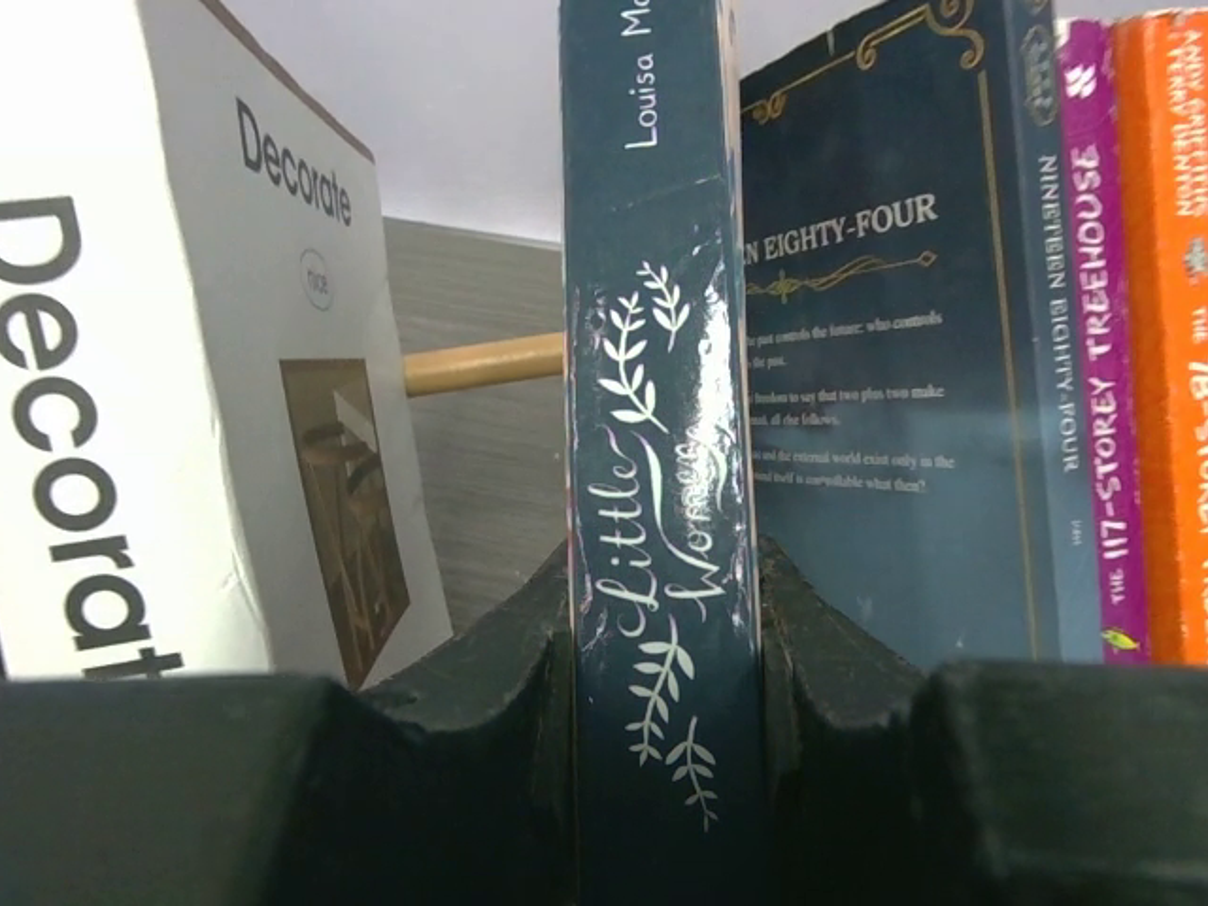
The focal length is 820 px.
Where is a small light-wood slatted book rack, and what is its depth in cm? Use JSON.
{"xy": [514, 359], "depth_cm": 27.9}
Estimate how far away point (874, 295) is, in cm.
19.2
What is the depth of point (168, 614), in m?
0.12
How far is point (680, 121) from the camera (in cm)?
9.8
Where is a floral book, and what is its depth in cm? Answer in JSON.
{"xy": [657, 429], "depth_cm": 9.3}
